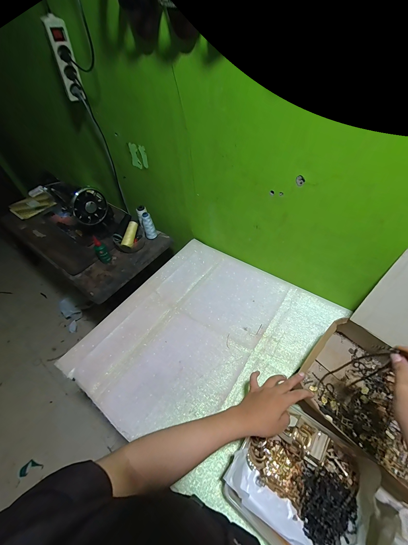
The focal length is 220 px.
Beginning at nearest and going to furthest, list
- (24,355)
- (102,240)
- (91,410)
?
(102,240), (91,410), (24,355)

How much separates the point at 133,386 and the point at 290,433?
0.371 m

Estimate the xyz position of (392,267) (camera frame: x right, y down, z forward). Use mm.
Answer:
(392, -10, 460)

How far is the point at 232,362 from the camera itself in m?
0.581

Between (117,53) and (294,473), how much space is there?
1015 mm

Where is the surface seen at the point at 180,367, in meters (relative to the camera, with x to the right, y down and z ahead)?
(-0.062, 0.250, 0.584)

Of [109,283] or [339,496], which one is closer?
[339,496]

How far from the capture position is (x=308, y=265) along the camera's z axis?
0.637 metres

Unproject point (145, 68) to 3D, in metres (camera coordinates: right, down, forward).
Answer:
(-0.143, -0.495, 0.540)

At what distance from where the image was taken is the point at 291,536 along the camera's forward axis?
14.98 inches

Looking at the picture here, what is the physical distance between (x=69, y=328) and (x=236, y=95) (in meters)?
1.608

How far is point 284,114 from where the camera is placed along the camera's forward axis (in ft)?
1.447

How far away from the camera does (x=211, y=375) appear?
56.7cm

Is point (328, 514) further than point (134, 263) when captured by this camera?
No

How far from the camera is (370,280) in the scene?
52.5cm

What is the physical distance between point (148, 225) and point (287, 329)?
2.031 feet

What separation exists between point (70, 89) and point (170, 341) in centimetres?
79.3

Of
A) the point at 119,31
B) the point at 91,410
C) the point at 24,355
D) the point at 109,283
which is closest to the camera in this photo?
the point at 119,31

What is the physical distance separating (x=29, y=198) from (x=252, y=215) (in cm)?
104.8

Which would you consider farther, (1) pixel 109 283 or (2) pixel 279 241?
(1) pixel 109 283

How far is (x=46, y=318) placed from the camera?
157.0cm

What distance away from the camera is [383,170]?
416mm

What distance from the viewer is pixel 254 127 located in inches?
19.37
